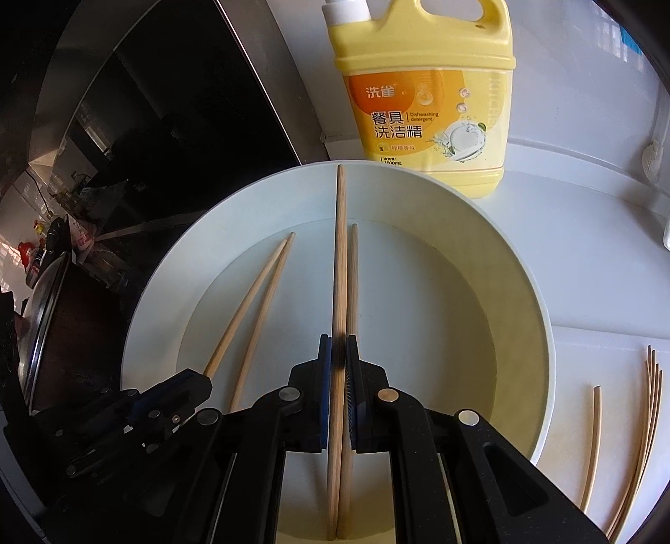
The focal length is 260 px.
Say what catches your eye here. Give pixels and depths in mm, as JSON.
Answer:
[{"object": "yellow soap bottle", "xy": [423, 101], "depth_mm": 142}]

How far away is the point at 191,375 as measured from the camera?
0.13 meters

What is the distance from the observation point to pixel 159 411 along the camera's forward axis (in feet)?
0.32

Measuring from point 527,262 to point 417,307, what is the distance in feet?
0.39

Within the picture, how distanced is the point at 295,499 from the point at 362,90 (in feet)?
0.94

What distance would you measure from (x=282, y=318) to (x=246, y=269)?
68 mm

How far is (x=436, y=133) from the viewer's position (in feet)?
0.54

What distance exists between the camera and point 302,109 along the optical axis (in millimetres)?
228

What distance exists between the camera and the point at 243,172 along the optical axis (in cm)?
25.9

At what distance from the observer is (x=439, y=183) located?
0.14 meters

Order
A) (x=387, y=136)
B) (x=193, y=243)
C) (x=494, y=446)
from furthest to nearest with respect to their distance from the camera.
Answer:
(x=193, y=243) → (x=387, y=136) → (x=494, y=446)

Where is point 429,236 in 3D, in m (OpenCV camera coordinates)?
(0.069, -0.037, 0.181)

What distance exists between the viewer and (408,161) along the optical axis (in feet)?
0.64

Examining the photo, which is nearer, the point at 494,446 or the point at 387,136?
the point at 494,446

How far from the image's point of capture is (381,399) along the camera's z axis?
74mm

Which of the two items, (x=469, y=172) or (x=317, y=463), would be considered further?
(x=469, y=172)

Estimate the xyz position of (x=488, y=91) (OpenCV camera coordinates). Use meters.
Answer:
(0.108, -0.139, 0.121)

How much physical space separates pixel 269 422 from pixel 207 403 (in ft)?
0.49
